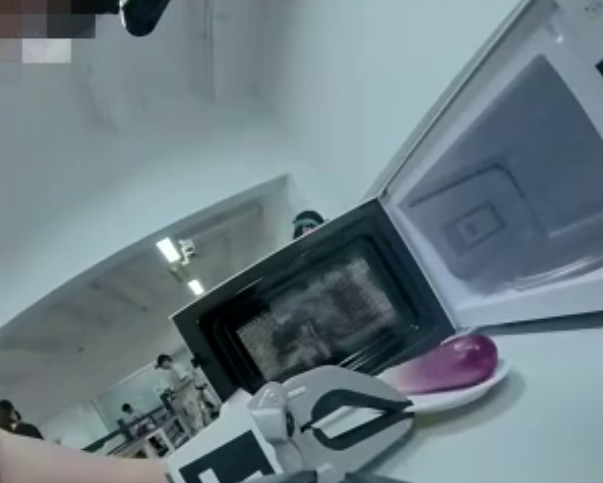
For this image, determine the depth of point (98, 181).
254.1 centimetres
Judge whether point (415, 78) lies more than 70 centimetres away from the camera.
yes
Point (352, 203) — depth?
254.2 centimetres
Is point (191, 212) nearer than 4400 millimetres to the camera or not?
yes
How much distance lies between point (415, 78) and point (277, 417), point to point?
170.6 centimetres
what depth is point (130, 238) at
242.7 centimetres
